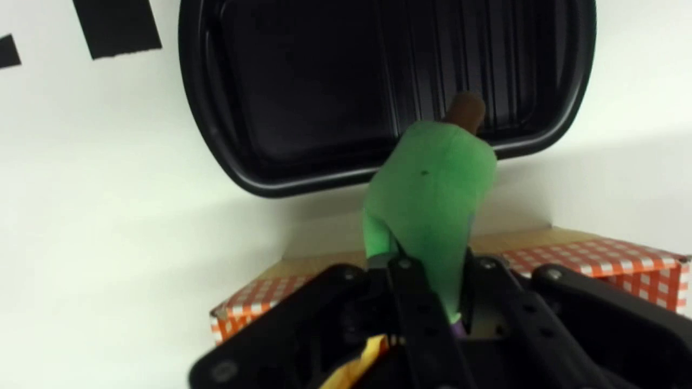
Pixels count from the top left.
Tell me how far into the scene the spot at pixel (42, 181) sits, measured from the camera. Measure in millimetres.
307 millimetres

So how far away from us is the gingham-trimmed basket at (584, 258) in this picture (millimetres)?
233 millimetres

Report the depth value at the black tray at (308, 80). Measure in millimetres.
280 millimetres

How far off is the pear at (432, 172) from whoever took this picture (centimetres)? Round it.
15 centimetres

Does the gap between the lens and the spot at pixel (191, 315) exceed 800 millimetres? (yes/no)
no

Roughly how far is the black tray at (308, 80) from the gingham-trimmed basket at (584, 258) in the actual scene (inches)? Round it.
8 inches

